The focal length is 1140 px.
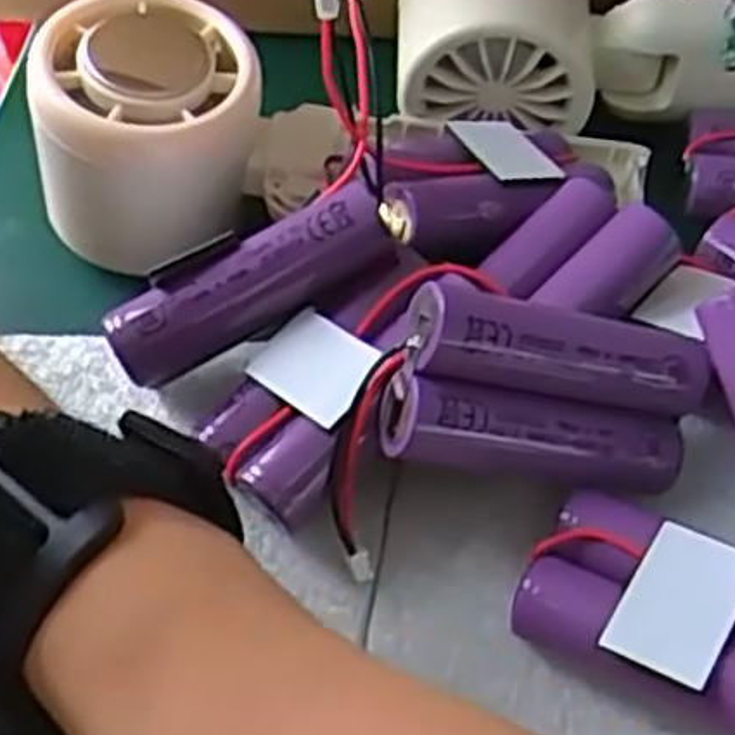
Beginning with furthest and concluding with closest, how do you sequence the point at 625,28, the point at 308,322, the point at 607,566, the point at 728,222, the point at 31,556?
the point at 625,28 > the point at 728,222 > the point at 308,322 > the point at 607,566 > the point at 31,556

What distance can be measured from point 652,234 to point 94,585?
15.4 cm

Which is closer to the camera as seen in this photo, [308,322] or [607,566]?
[607,566]

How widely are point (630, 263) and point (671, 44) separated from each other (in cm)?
8.7

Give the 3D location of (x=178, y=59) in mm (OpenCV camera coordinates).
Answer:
(-48, -79, 293)

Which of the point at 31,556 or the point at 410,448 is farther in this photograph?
the point at 410,448

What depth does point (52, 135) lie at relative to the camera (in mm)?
274

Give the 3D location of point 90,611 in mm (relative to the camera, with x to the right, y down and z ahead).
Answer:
(-40, 35, 170)

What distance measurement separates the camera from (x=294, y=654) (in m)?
0.169

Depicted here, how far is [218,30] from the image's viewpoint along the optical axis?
292 mm

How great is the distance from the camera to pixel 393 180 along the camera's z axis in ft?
0.893

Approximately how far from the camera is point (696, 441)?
26.3cm

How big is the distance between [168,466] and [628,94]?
0.201 meters

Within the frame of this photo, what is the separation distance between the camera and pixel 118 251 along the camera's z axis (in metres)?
0.310

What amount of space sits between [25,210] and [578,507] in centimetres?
17.6

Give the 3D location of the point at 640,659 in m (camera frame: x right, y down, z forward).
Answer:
(0.050, 0.054, 0.210)

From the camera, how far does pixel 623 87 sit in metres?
0.333

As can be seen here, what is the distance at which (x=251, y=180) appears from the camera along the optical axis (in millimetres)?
301

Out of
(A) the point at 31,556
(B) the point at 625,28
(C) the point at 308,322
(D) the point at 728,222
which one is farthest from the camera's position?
(B) the point at 625,28

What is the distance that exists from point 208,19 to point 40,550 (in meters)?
0.164

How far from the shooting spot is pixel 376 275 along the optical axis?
0.846 feet

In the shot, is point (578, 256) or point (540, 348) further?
point (578, 256)

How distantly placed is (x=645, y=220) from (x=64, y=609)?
0.160 m
